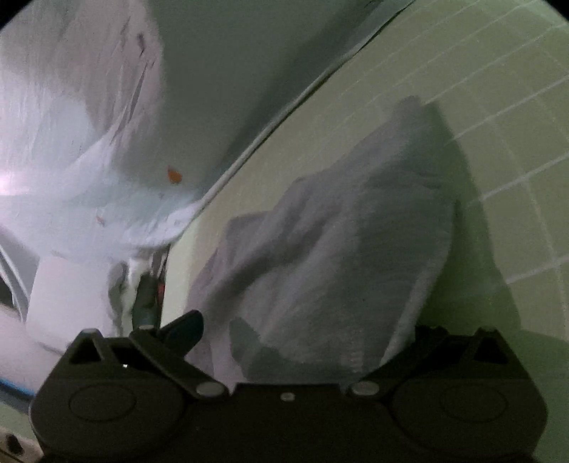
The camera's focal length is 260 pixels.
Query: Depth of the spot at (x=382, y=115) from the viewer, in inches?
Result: 7.3 in
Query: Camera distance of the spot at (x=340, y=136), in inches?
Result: 8.9 in
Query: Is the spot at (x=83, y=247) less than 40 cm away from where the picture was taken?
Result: no
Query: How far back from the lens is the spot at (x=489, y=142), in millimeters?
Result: 107 mm
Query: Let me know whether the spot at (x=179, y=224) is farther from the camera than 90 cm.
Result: no
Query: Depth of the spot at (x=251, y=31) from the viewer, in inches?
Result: 9.4 in
